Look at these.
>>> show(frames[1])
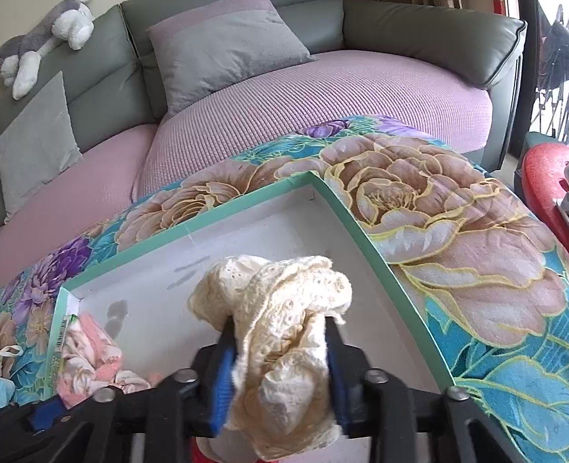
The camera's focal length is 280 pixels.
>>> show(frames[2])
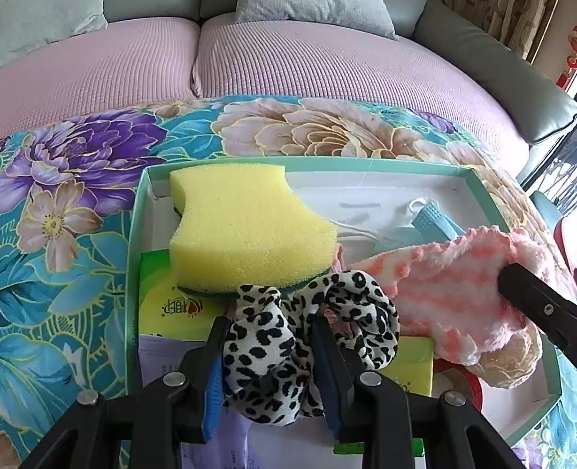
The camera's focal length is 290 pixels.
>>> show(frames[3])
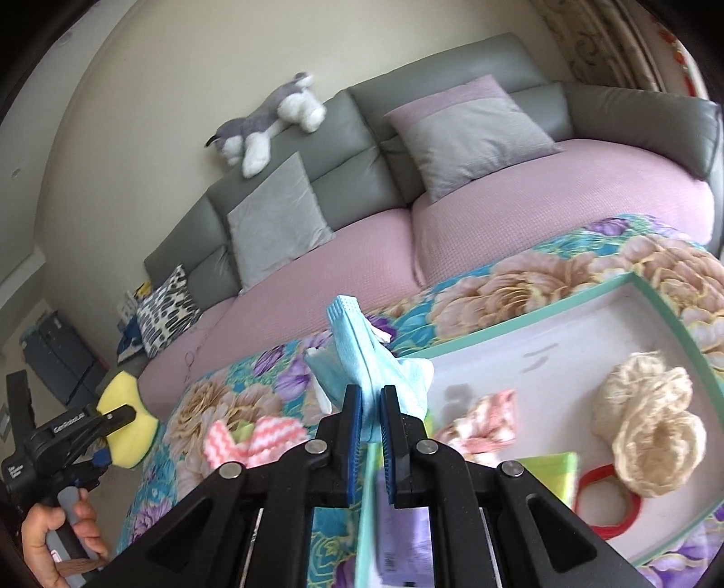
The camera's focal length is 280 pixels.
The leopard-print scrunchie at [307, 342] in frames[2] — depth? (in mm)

Somewhere near 107 mm.

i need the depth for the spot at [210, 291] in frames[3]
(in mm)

That's 1173 mm.

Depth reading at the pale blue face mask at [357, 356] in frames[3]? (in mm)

That's 120 mm.

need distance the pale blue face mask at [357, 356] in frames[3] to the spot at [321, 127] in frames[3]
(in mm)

They're about 1044 mm apart.

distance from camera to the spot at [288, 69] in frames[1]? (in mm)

Approximately 616 mm.

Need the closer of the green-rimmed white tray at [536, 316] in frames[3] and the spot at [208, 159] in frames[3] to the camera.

The green-rimmed white tray at [536, 316] in frames[3].

